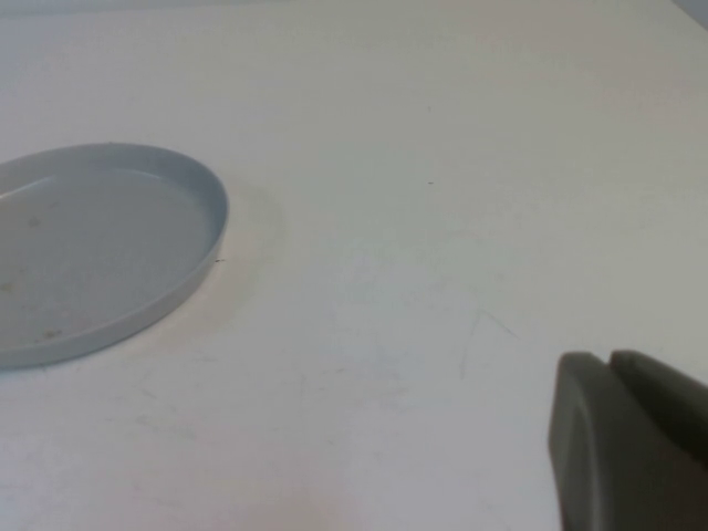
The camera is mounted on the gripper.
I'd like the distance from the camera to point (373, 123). approx. 20 in
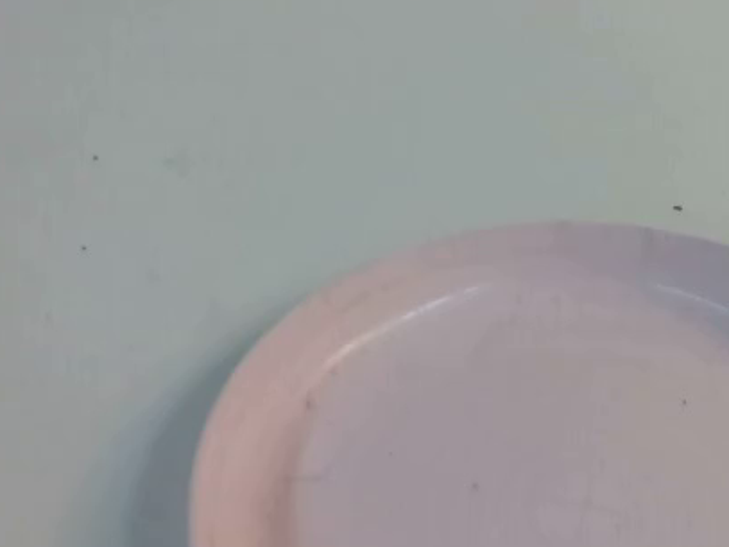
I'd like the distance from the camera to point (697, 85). approx. 16 in
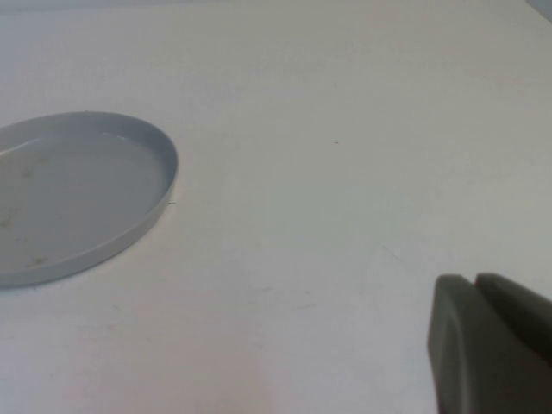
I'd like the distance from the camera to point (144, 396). approx. 10 in
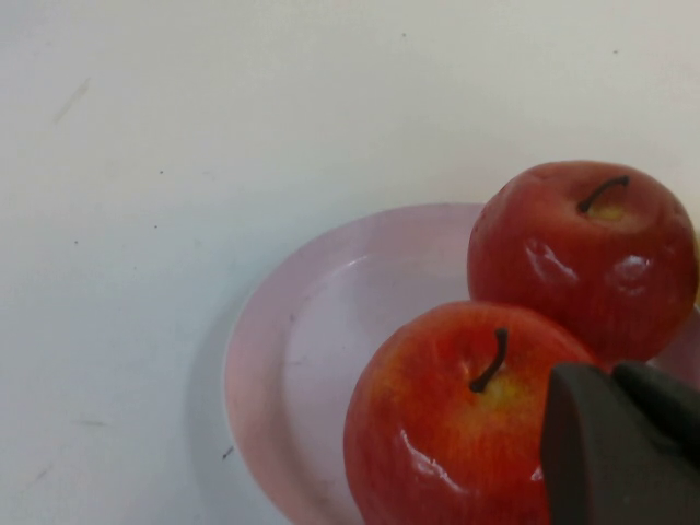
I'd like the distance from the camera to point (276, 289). approx. 12 in
